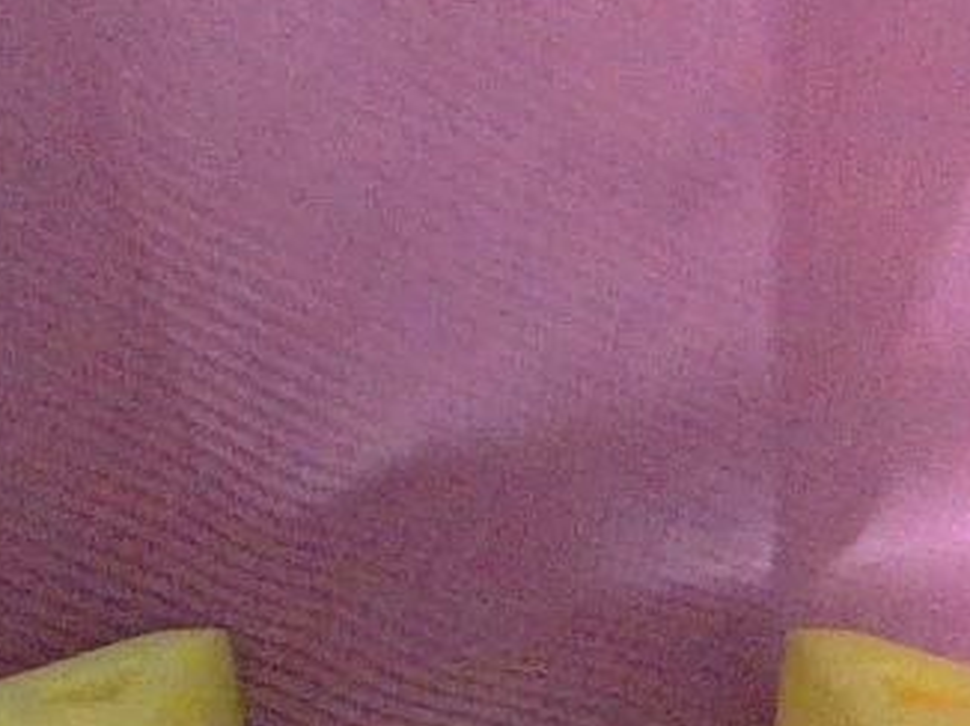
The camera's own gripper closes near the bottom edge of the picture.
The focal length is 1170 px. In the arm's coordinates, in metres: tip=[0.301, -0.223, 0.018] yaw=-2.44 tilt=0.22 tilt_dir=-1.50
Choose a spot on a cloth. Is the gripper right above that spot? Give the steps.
Cloth: pixel (498, 129)
Spot straight below the gripper: (500, 665)
Gap right in the image ~ 0.000 m
Gap up in the image ~ 0.045 m
Image right, in the arm's axes = (cos(yaw), sin(yaw)) = (cos(-2.44), sin(-2.44)) = (-0.764, -0.645)
Image up, in the arm's axes = (-sin(yaw), cos(yaw)) = (0.645, -0.764)
Move = gap right * image right + gap up * image up = 0.000 * (-0.764, -0.645) + 0.045 * (0.645, -0.764) = (0.029, -0.034) m
New position = tip + move = (0.301, -0.223) + (0.029, -0.034) = (0.330, -0.257) m
Distance to move = sqrt(0.029**2 + (-0.034)**2) = 0.045 m
Lined up (within 0.02 m)? 0.045 >= 0.02, so no
